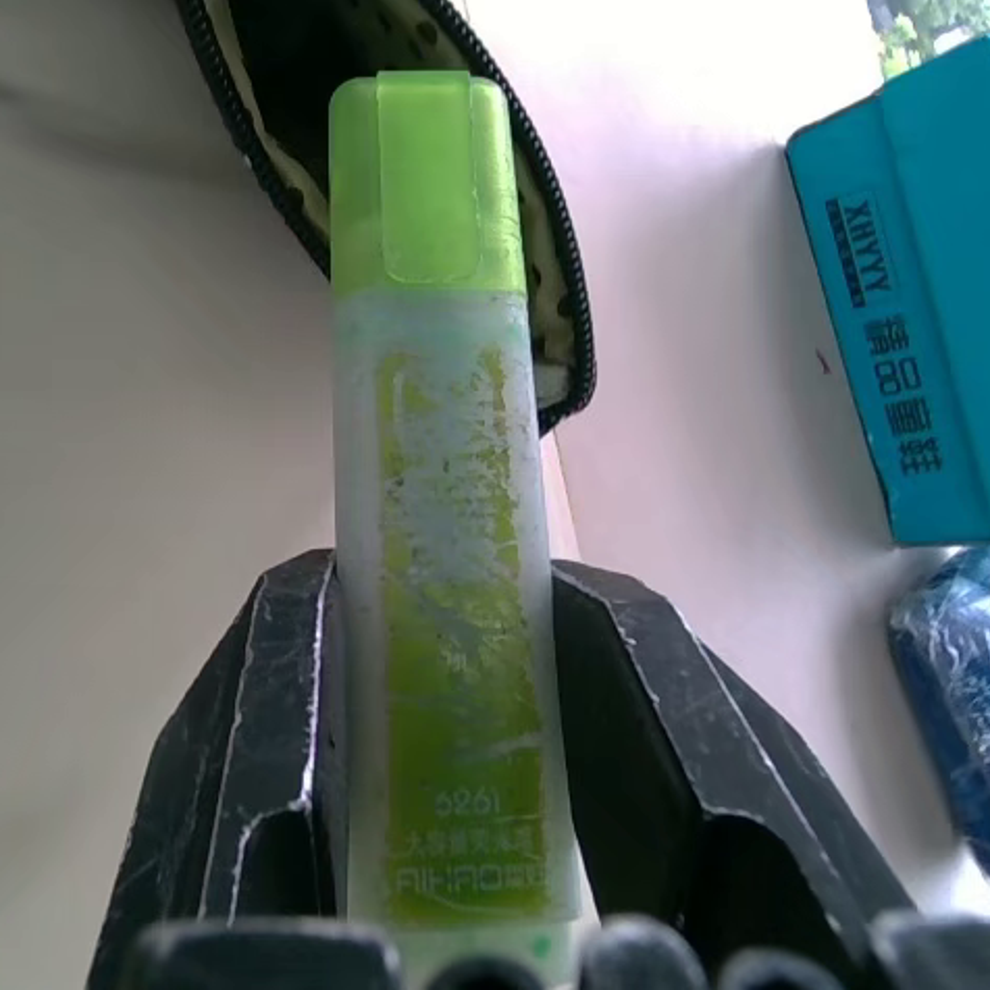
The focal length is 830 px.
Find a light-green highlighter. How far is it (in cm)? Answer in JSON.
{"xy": [460, 835], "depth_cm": 7.9}
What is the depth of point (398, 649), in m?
0.08
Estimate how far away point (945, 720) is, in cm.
35.4
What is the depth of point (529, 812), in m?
0.08
